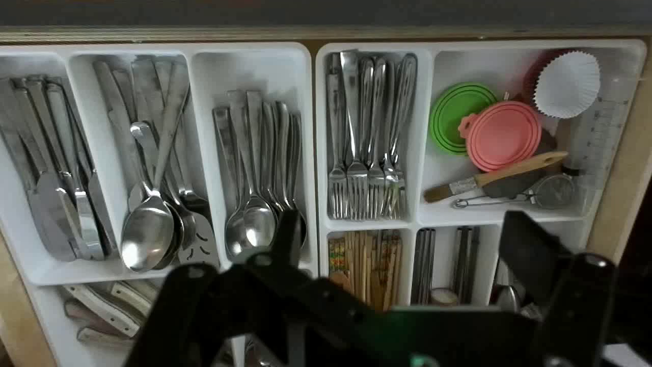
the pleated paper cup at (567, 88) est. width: 0.071 metres
